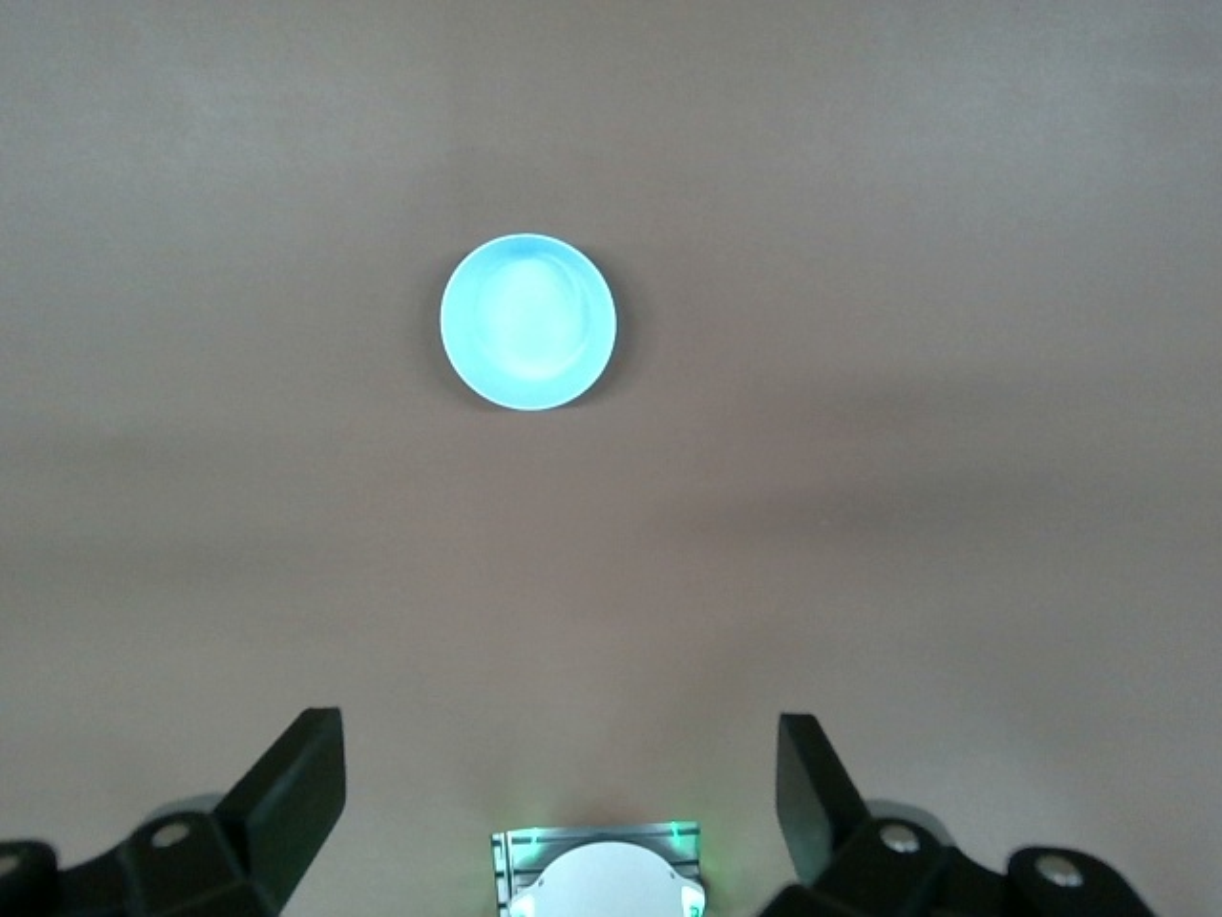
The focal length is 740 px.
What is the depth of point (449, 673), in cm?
63.3
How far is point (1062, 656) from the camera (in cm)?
65.8
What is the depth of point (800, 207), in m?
0.532
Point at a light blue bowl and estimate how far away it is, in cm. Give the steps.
Pixel: (527, 310)
Opposite edges: (528, 234), (528, 409)
Size in pixels = 409 − 234 = 175 px
Real size ≈ 12.2 cm
Depth = focal length × real size ÷ size in pixels = 740 × 12.2 ÷ 175 = 51.6 cm
